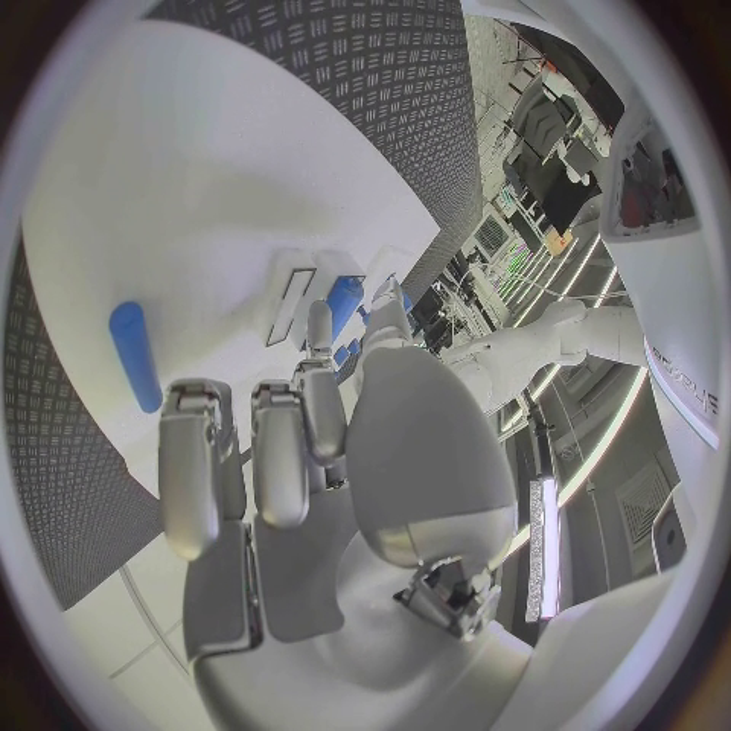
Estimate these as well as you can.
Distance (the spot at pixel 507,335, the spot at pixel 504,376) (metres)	0.067
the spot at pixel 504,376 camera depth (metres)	0.312
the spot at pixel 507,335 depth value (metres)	0.328
